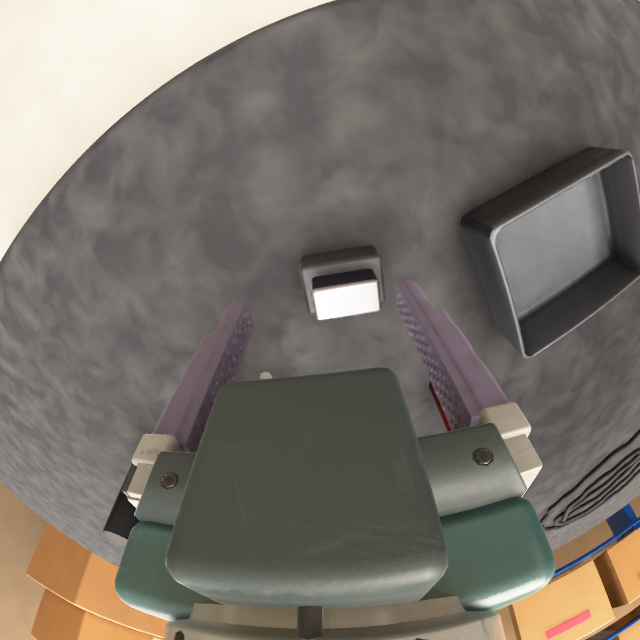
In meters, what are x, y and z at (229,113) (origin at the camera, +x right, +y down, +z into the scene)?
(-0.067, -0.152, 0.185)

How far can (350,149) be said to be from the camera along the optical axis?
20.1cm

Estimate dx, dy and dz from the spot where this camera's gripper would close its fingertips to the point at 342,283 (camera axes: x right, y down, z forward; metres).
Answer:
(0.013, -0.014, 0.024)

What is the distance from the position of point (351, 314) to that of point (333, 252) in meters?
0.06

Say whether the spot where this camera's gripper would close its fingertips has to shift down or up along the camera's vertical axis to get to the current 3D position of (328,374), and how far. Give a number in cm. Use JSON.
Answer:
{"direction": "down", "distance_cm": 1.8}

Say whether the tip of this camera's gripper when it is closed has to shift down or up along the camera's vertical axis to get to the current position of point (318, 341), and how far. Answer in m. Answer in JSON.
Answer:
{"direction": "down", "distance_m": 0.028}

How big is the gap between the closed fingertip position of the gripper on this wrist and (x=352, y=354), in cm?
12.7

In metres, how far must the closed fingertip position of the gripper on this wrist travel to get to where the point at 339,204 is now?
0.10

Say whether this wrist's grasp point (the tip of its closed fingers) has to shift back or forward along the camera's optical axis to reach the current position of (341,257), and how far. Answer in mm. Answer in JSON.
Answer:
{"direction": "forward", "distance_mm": 46}

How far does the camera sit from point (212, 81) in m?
0.17

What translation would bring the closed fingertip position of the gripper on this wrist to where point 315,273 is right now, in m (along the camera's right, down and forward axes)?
(-0.005, -0.024, 0.045)

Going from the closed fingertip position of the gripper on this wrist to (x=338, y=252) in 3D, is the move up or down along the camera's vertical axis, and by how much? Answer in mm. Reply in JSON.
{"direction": "up", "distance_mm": 42}

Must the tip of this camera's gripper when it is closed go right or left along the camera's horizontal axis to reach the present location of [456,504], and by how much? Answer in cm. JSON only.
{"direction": "right", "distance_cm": 2.3}

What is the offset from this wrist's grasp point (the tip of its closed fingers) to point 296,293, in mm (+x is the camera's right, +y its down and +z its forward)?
(-21, -13, 87)

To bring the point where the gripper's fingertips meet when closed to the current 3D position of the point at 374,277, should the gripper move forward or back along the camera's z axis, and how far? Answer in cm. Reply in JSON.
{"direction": "forward", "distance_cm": 2.5}

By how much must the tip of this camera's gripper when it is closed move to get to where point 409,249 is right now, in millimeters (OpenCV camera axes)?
(71, -48, 69)

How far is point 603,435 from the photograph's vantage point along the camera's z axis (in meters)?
0.40

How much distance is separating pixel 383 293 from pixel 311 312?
0.06m

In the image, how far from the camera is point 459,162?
0.665 feet

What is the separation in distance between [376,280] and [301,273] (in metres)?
0.06
